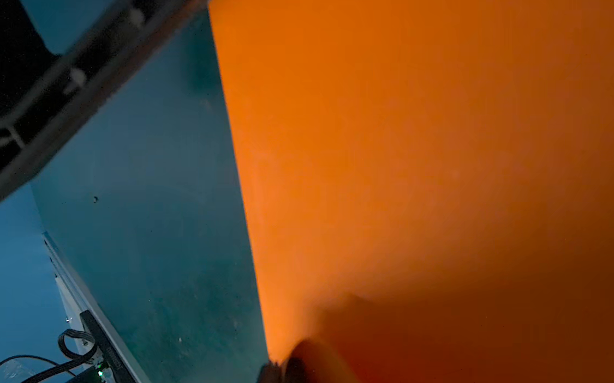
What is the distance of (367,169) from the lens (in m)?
0.072

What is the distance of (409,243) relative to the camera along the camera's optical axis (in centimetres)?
7.4

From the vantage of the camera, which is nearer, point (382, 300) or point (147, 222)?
point (382, 300)

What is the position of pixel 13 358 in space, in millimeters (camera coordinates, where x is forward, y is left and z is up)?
(544, 463, -246)

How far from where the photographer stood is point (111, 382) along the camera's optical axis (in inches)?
13.42

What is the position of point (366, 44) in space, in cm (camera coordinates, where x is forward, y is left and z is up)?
(6.2, -1.0, 2.3)

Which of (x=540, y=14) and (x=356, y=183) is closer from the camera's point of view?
(x=540, y=14)

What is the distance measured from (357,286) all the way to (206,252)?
0.075 meters

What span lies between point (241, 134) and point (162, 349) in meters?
0.187

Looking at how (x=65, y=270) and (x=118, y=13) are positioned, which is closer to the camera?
(x=118, y=13)

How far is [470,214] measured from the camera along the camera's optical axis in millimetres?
64

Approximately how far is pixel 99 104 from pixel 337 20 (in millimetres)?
45

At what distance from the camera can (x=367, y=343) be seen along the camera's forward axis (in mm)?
90

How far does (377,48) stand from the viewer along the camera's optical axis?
0.061 metres

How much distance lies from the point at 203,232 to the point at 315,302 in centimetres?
5.8

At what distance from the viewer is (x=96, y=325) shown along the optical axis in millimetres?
390

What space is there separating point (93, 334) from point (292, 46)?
1.384ft

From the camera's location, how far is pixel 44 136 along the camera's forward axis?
2.38 inches

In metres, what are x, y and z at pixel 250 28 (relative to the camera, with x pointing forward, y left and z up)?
(0.077, 0.013, 0.033)

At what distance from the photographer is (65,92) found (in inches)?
2.42

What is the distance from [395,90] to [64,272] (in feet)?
1.839

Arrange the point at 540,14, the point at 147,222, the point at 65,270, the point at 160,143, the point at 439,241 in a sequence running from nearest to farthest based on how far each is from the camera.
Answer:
the point at 540,14 < the point at 439,241 < the point at 160,143 < the point at 147,222 < the point at 65,270

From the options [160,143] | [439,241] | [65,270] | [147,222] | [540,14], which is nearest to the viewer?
[540,14]
